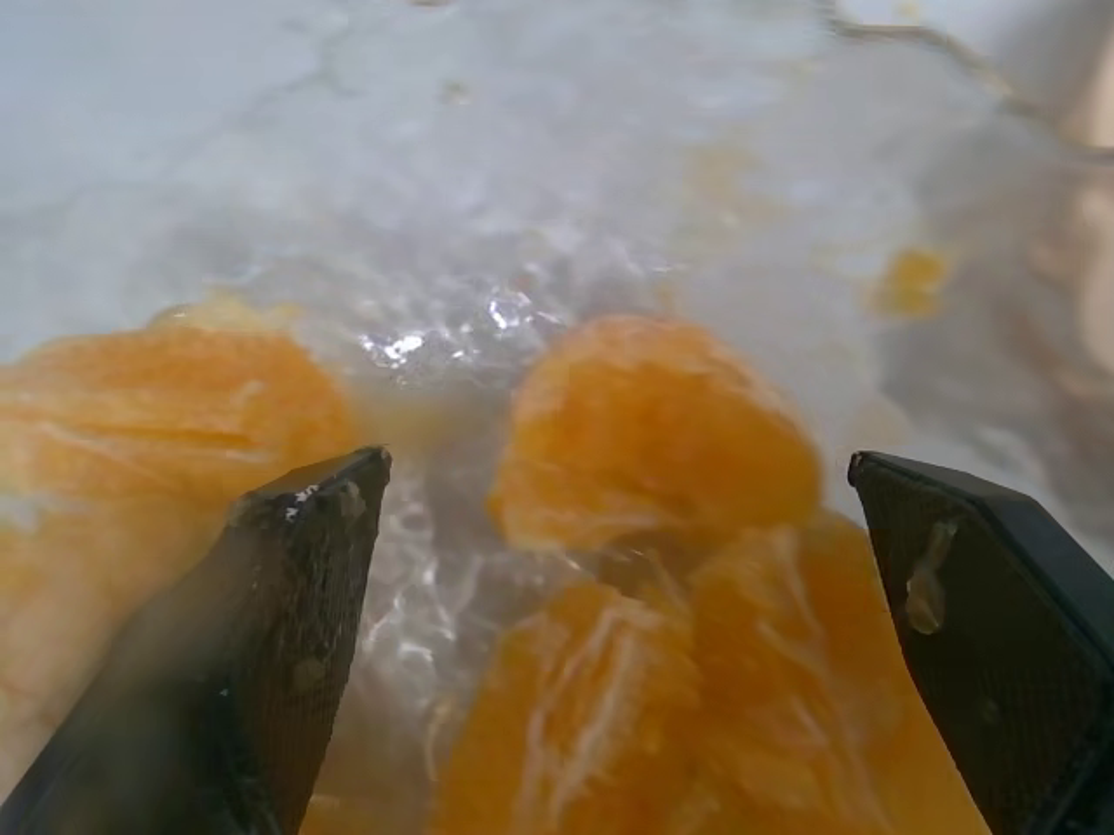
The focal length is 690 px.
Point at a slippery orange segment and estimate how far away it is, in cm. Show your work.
Pixel: (653, 446)
Endpoints: (508, 435), (799, 427)
Size in pixels = sqrt((799 - 508)^2 + (435 - 427)^2) = 291 px
Actual size: about 4.1 cm
Depth = focal length * actual size / size in pixels = 690 * 4.1 / 291 = 9.7 cm
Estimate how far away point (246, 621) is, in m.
0.06
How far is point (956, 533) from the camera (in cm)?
7.6
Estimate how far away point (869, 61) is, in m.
0.15
